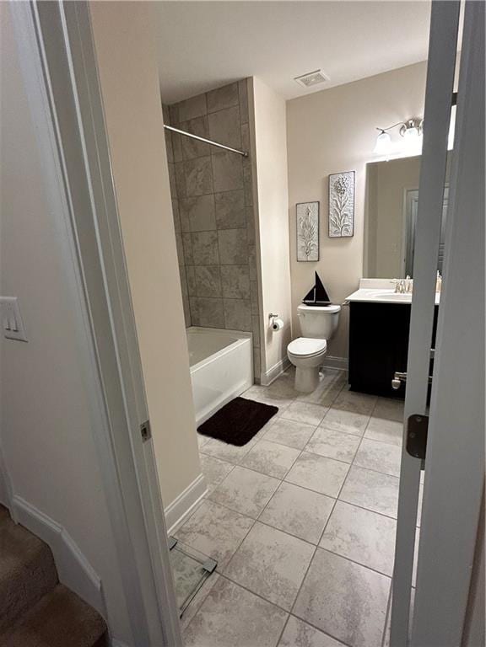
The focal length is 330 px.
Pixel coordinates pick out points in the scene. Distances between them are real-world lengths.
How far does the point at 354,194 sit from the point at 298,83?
3.18 feet

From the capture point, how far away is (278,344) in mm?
3248

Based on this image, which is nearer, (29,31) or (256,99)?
(29,31)

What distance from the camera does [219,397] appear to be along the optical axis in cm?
269

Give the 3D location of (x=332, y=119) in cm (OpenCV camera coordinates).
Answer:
(75, -172, 276)

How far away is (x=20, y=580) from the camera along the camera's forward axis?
112 cm

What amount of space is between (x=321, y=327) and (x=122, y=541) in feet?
7.93

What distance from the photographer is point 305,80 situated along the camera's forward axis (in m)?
2.54

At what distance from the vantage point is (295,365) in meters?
2.84

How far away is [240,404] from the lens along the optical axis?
2723 mm

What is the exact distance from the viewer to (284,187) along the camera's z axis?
3.04m

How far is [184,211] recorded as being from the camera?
3092 mm

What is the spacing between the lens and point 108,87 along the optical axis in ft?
3.67

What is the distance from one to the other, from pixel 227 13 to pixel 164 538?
2416mm

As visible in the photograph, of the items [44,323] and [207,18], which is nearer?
[44,323]

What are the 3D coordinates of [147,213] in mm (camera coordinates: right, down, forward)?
(-384, -442, 1314)

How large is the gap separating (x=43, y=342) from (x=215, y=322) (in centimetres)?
235

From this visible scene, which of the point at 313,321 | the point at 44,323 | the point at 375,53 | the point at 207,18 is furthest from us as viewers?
the point at 313,321

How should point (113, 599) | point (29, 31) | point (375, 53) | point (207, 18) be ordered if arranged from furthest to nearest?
point (375, 53) > point (207, 18) > point (113, 599) > point (29, 31)

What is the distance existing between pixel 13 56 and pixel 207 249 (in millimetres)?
2379

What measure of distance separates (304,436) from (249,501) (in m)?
0.68

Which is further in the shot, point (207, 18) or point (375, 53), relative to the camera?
point (375, 53)

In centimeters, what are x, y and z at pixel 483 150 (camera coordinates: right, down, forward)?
(30, -22, 41)
